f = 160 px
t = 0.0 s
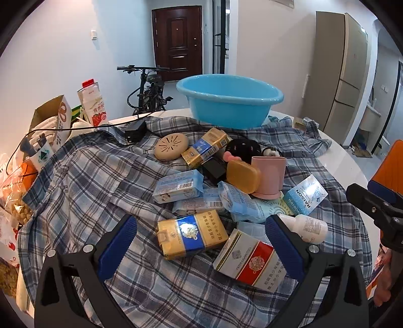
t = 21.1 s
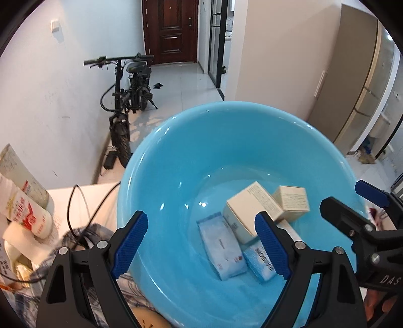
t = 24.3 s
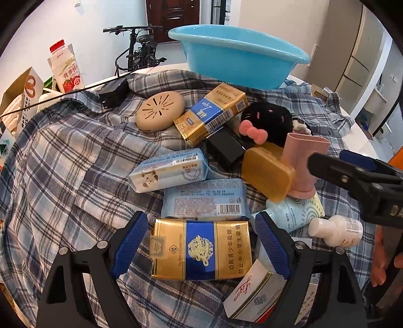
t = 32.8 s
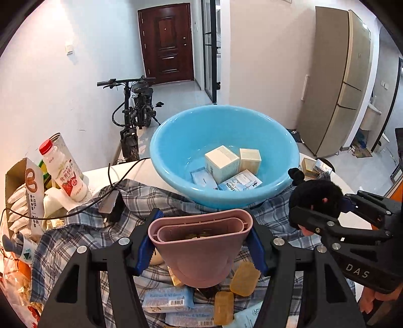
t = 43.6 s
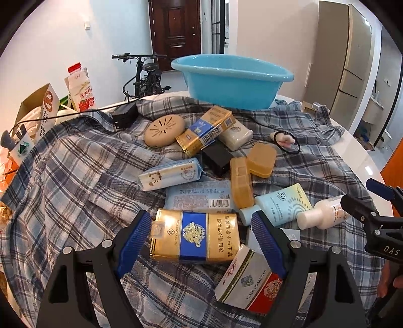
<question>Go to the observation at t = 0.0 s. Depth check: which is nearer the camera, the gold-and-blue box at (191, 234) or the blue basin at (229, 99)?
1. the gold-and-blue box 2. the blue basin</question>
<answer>1</answer>
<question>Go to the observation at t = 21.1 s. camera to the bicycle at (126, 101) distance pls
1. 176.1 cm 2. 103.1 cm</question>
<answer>2</answer>
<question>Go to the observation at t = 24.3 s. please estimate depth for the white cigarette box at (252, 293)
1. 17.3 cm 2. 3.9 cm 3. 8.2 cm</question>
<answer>3</answer>
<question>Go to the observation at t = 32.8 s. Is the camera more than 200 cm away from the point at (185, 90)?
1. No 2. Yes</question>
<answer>2</answer>
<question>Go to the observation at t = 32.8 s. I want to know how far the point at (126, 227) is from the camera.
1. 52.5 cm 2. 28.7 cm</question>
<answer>2</answer>
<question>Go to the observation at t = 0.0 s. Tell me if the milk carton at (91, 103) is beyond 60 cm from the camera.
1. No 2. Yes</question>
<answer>1</answer>
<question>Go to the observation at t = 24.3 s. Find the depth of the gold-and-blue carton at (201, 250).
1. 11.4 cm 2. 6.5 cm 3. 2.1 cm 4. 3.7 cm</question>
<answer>1</answer>
